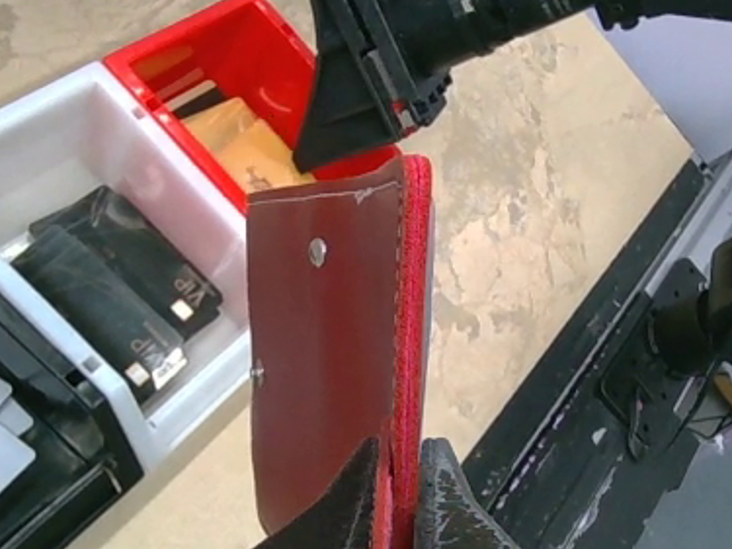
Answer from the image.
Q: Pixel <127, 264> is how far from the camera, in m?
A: 0.454 m.
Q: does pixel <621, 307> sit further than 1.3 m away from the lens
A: No.
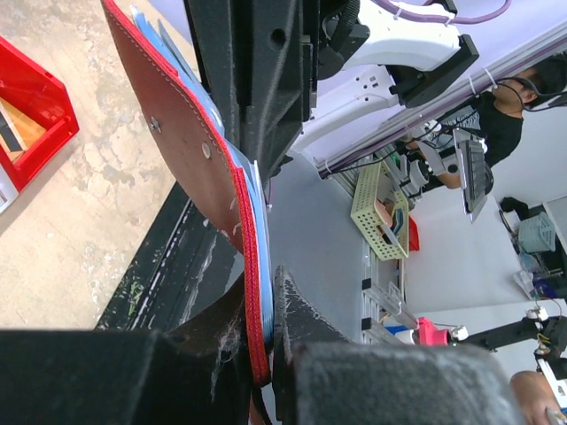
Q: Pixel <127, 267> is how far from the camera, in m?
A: 0.453 m.
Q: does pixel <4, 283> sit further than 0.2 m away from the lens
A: Yes.
